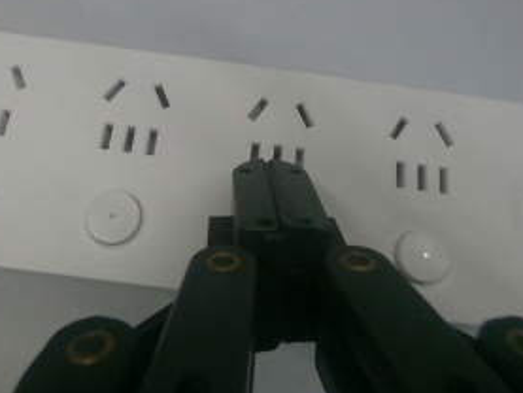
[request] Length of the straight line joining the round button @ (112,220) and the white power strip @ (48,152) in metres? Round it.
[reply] Around 0.03m.
